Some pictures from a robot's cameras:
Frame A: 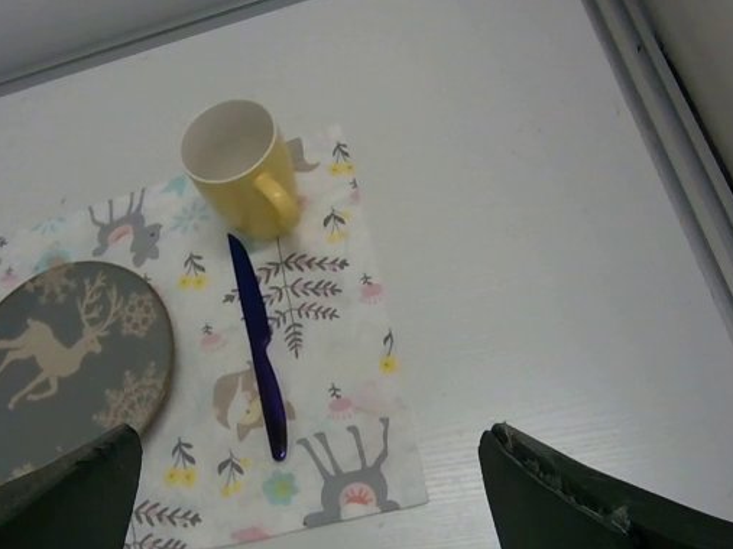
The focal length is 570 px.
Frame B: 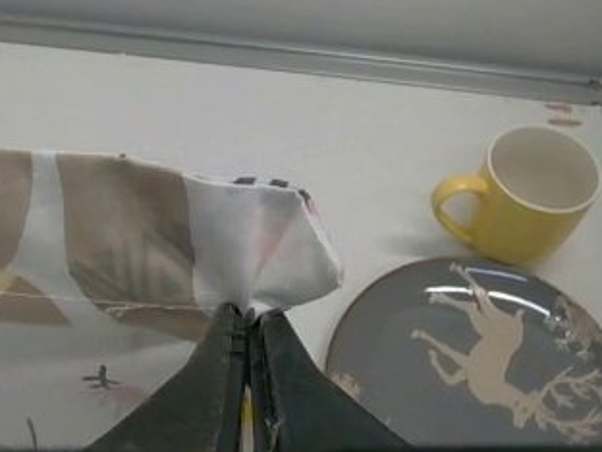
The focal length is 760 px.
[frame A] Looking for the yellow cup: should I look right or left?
left

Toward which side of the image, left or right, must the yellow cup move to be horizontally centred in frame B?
left

